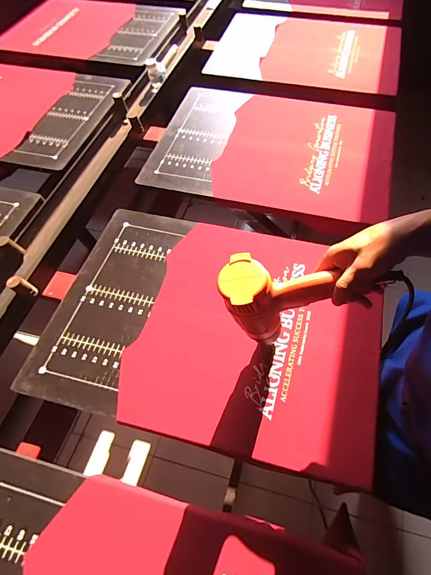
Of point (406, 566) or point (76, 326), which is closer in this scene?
point (76, 326)

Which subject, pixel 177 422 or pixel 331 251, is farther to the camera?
pixel 177 422

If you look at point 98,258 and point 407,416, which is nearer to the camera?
point 407,416

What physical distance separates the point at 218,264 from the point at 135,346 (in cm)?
21.3

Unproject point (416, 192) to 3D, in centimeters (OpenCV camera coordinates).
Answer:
(131.0, -62.7, 183.9)

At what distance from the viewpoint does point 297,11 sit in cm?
110.7

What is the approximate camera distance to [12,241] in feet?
2.380

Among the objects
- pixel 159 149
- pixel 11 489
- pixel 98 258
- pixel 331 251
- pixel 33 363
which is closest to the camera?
pixel 331 251

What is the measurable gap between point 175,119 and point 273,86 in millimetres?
323

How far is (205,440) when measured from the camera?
0.524m

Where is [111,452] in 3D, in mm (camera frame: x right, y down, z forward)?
(-374, 617, 1378)

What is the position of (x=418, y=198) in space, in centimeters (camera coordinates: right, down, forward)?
(133.5, -59.0, 185.1)

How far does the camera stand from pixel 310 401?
0.523 meters

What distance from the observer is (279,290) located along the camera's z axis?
396 millimetres

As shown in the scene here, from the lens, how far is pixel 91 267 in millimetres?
711

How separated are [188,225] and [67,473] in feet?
1.567

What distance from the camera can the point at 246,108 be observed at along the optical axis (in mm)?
879

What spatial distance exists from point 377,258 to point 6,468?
616 mm

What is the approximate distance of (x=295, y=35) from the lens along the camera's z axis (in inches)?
40.30

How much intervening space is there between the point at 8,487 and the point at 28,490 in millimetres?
30

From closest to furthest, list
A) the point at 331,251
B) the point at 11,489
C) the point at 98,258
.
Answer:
the point at 331,251, the point at 11,489, the point at 98,258

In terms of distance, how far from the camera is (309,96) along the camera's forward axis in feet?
2.969

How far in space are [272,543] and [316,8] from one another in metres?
1.624
